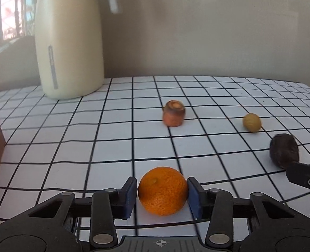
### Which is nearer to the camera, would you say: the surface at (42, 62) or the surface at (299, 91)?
surface at (42, 62)

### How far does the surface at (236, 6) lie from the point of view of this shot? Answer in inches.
15.6

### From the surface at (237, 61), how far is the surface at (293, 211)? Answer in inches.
18.9

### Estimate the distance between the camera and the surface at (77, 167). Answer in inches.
7.7

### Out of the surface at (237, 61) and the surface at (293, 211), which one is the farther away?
surface at (237, 61)

